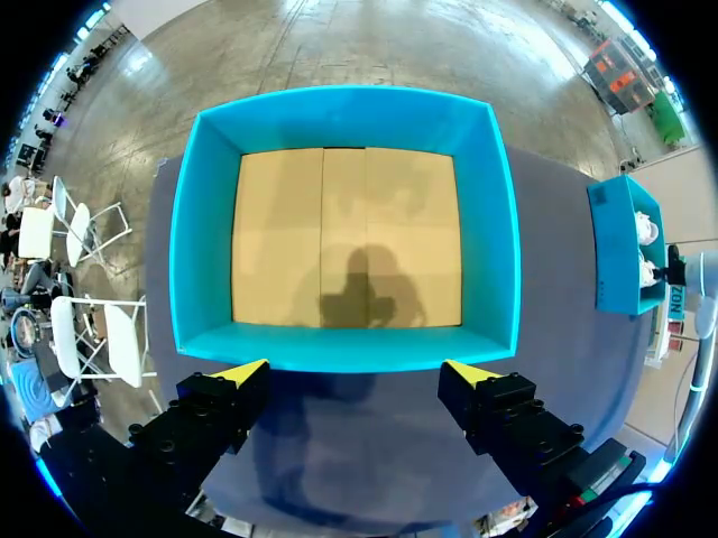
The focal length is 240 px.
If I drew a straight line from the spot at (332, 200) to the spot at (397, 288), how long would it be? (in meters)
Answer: 0.161 meters
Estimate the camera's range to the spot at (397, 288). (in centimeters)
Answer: 33.8 centimeters
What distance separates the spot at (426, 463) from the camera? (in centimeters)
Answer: 34.3 centimeters
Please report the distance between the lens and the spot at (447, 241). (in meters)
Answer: 0.339 meters
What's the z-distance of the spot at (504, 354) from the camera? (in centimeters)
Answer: 20.2 centimeters
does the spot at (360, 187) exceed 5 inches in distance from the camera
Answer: yes
